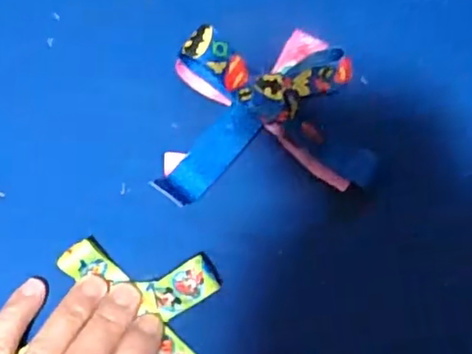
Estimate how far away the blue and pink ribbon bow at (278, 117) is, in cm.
31.8
